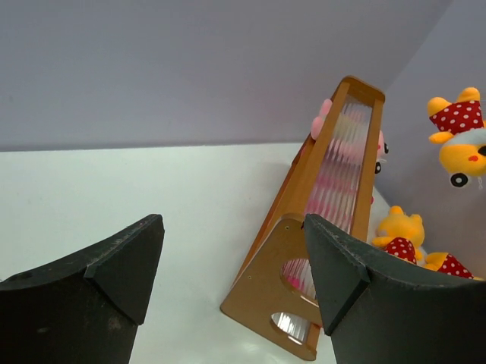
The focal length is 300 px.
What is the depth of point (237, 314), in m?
0.515
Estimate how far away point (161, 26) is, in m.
0.547
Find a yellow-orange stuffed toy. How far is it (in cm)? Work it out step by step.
Location: (458, 120)
Opposite edges: (455, 101), (460, 186)
Apparent size = sqrt((460 - 455)^2 + (186 - 101)^2) = 85 px
Real size: about 17.9 cm
Depth = focal length * real size / apparent size = 300 * 17.9 / 85 = 63.2 cm
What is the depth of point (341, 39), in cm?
72.6
